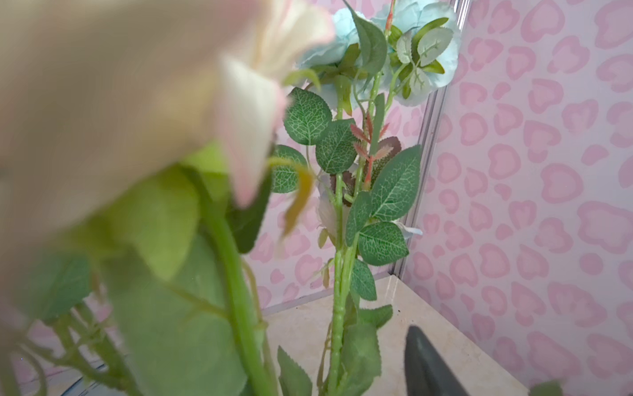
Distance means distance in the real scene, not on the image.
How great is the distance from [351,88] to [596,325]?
0.625m

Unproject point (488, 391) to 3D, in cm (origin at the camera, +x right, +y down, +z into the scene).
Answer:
(31.2, 32.4, 55.2)

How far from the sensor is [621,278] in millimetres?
478

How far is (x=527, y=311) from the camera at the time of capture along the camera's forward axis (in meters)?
0.606

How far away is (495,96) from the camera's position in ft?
1.991

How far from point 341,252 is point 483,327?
66.6 cm

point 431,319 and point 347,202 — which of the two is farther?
point 431,319

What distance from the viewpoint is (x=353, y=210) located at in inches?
7.48

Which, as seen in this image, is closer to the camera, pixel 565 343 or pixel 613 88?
pixel 613 88

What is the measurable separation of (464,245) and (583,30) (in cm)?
45.8

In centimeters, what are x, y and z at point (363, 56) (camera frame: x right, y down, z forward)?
(2.8, -8.1, 17.4)

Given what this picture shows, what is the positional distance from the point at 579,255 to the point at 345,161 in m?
0.570

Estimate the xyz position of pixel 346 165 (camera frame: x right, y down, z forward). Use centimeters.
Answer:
(2.0, -2.1, 19.6)

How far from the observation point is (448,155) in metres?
0.712

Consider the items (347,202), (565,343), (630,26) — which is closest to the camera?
(347,202)

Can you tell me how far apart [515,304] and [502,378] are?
5.36 inches

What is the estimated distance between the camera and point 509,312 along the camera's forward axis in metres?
0.636

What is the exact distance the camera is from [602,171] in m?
0.479

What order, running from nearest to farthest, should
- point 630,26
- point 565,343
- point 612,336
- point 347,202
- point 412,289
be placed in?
point 347,202 < point 630,26 < point 612,336 < point 565,343 < point 412,289

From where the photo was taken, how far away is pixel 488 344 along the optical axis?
684 millimetres

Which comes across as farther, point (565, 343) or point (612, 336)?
point (565, 343)

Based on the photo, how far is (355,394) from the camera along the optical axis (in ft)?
0.612

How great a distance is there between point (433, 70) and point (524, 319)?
60.4cm
